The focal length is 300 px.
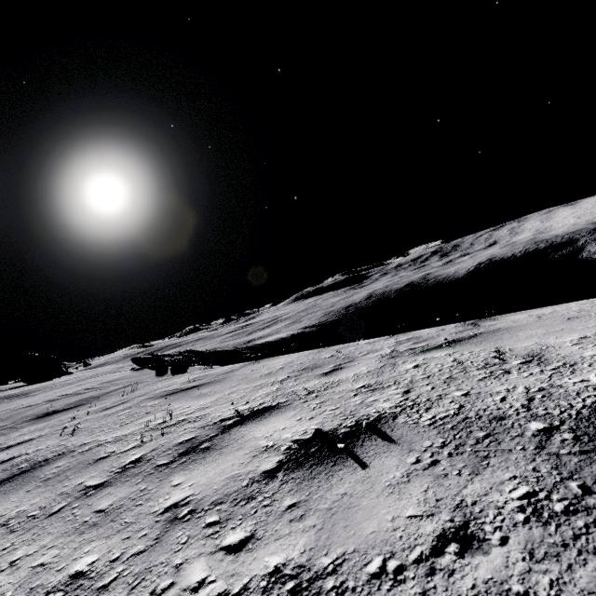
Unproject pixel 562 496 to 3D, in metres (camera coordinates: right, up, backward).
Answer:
(0.73, -0.55, -0.83)

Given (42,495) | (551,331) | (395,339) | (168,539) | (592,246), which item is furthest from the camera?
(592,246)

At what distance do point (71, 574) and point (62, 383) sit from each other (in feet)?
100

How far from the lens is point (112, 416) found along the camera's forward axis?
4.33 meters

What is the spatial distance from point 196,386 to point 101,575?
4134 millimetres

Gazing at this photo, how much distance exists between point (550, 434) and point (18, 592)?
81.1 inches

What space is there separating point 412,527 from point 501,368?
1.45m

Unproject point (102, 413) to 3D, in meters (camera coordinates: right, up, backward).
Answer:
(-3.10, -1.84, -4.74)

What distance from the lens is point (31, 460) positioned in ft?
9.77

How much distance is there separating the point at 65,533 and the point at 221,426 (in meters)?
1.02

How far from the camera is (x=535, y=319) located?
3389mm

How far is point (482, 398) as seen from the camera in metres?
1.51

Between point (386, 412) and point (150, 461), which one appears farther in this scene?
point (150, 461)

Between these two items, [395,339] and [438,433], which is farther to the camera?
[395,339]

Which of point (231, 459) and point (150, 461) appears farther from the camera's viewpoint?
point (150, 461)

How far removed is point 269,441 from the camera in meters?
1.74

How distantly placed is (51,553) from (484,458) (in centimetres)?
184

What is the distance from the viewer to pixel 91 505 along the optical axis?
163cm

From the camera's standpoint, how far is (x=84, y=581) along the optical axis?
3.51 feet

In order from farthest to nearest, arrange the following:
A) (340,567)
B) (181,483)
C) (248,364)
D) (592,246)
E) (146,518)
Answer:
(592,246)
(248,364)
(181,483)
(146,518)
(340,567)

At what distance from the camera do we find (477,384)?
1.74m

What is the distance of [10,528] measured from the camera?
5.43 ft

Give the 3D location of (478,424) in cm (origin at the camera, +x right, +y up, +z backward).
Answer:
(78, -54, -128)
